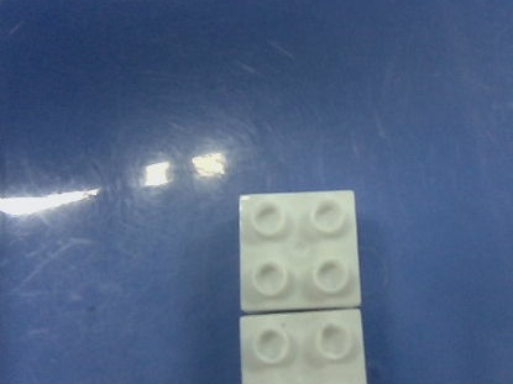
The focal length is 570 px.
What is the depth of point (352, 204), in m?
0.156
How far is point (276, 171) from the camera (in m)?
0.181
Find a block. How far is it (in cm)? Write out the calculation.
Position in the image: (303, 357)
Edges: (243, 381), (365, 371)
Size in pixels = √((365 - 243)² + (381 - 371)²) = 122 px
True size ≈ 3.1 cm
Depth = focal length × true size / size in pixels = 570 × 3.1 / 122 = 14.5 cm
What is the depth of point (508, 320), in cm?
16.9
